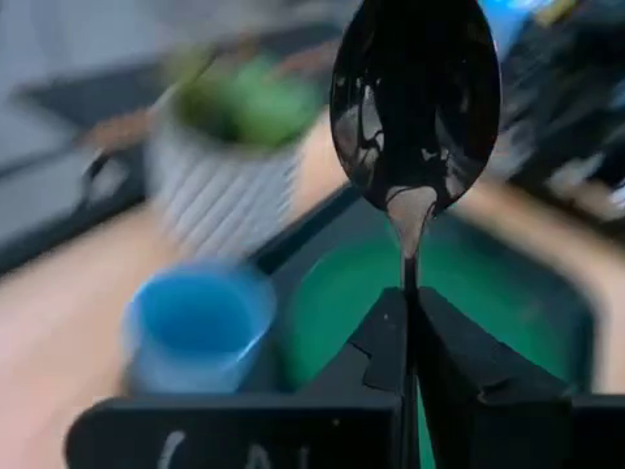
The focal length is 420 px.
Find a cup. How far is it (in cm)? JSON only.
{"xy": [199, 313], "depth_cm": 28.5}
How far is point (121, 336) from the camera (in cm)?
33.3
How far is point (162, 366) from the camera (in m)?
0.249
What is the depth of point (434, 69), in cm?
10.2
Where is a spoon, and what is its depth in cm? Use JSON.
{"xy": [413, 103], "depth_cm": 10.4}
